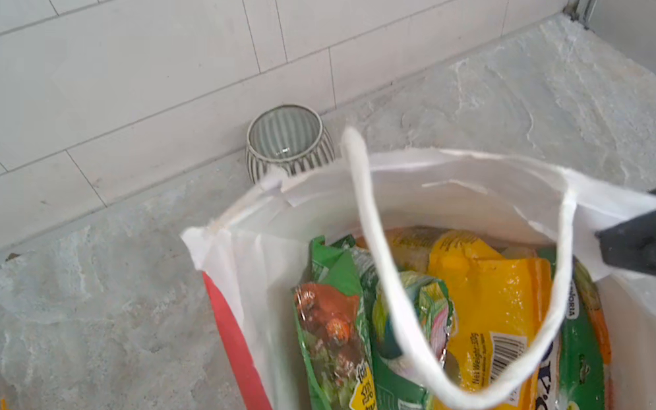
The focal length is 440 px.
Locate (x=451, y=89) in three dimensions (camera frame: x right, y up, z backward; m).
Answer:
(0.179, 0.152, -0.641)

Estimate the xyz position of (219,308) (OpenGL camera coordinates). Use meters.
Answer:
(-0.047, -0.044, -0.196)

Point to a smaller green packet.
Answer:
[410, 393]

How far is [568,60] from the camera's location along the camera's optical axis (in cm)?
65.4

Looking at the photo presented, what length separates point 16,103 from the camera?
47.7cm

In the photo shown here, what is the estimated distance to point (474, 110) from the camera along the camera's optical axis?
60.8 centimetres

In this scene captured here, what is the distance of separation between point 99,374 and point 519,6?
0.754 metres

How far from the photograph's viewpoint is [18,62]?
458 millimetres

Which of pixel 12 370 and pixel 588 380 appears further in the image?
pixel 12 370

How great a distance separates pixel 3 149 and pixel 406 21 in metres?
0.507

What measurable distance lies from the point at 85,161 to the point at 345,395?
442 millimetres

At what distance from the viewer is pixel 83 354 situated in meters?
0.442

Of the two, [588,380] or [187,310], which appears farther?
[187,310]

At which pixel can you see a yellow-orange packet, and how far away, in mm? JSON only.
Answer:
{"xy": [489, 331], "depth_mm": 272}

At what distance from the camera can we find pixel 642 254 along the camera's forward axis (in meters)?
0.147

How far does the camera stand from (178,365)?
1.394ft

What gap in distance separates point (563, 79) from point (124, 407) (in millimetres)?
666

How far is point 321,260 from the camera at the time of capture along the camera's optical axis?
26.7cm

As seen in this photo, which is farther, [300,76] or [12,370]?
[300,76]

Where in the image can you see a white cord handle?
(469,403)
